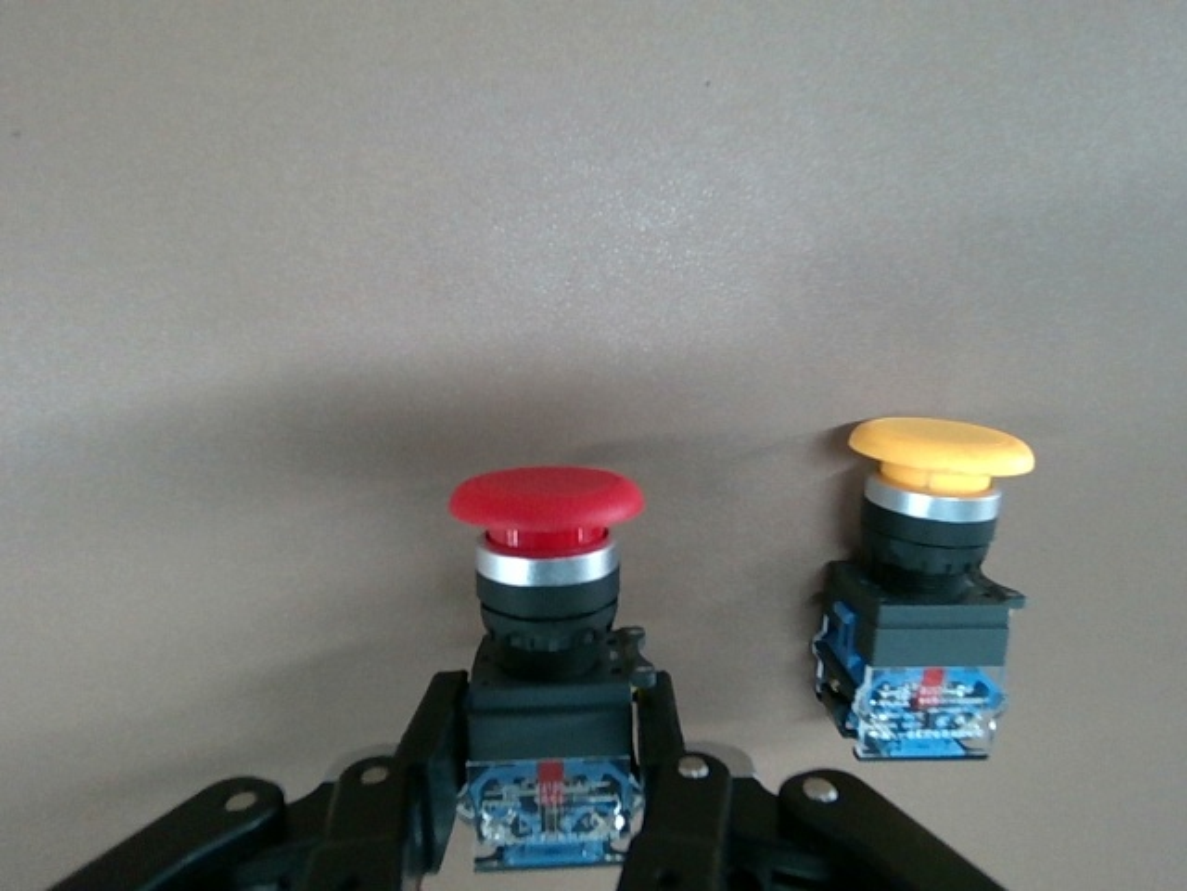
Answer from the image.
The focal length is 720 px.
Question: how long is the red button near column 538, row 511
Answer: Approx. 3.8 cm.

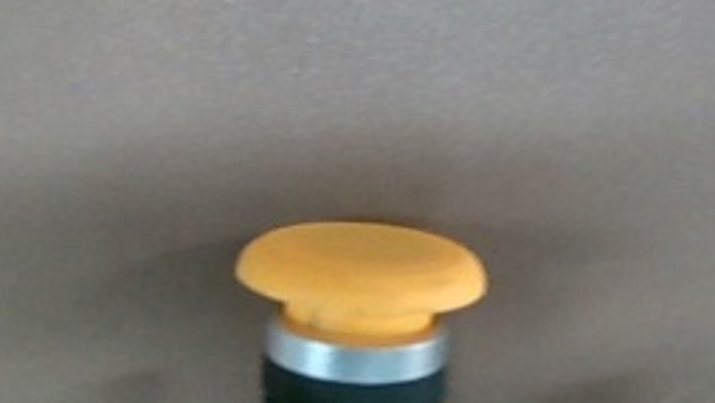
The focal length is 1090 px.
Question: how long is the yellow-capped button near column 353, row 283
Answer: Approx. 3.6 cm.

